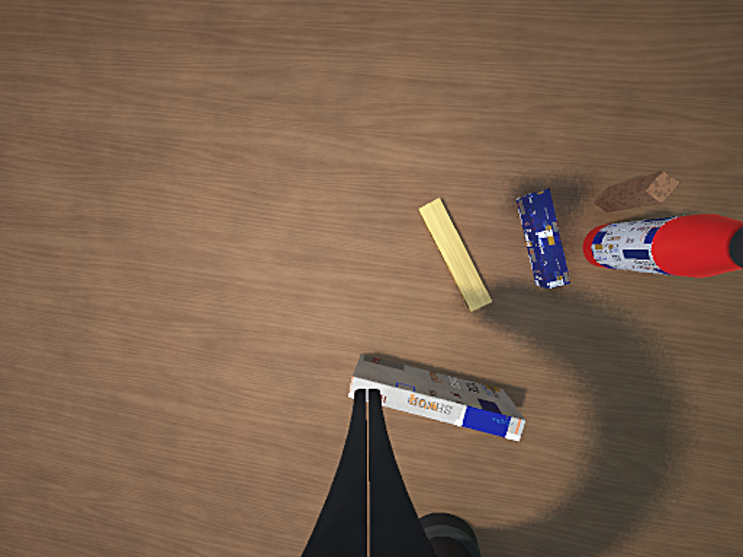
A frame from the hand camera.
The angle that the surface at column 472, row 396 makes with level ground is 90 deg.
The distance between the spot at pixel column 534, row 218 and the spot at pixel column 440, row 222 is 4 inches.
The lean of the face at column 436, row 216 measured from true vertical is 90 deg.
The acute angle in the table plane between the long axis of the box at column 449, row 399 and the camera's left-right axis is 12 deg.
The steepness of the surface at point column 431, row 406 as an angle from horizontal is 0 deg.
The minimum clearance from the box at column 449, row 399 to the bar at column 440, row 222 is 3 inches.
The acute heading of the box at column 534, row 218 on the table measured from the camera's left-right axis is 74 deg.
